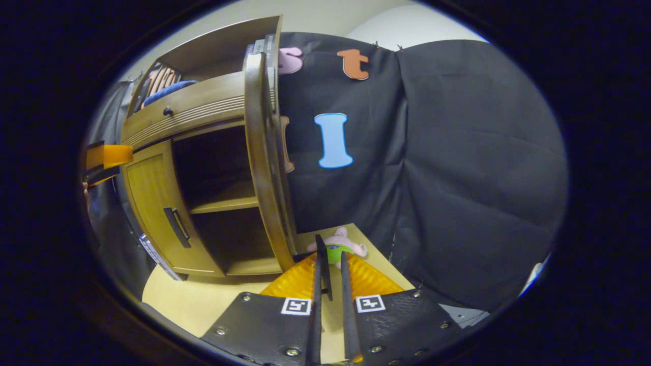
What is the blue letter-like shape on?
The black backdrop
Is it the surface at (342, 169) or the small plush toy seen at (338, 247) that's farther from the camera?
surface at (342, 169)
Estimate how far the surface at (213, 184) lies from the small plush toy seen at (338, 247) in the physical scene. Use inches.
24.1
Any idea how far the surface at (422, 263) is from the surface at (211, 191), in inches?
51.5
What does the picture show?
A fisheye camera view shows a gripper with orange and black fingers near a small soft toy, next to a wooden cabinet and a black backdrop with colourful shapes on it.
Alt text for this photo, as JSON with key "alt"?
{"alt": "Fisheye view of a gripper reaching toward a small pink and green toy beside a wooden cabinet, with a black cloth backdrop"}
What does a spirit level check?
It checks whether a surface is level or upright.
